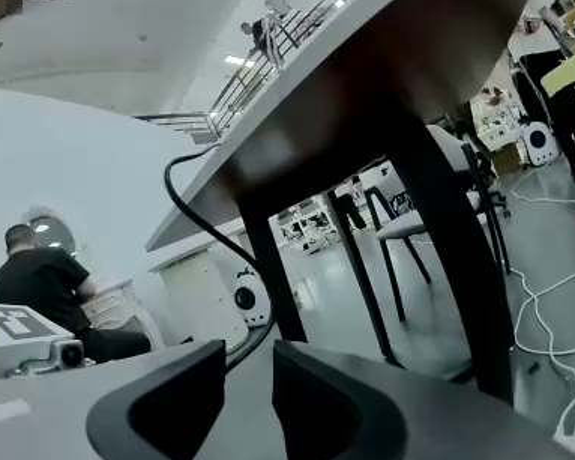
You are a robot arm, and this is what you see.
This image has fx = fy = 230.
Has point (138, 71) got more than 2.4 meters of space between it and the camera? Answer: Yep.
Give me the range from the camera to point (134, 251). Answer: Close to 1.62 meters.
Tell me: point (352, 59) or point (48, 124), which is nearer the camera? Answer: It looks like point (352, 59) is nearer.
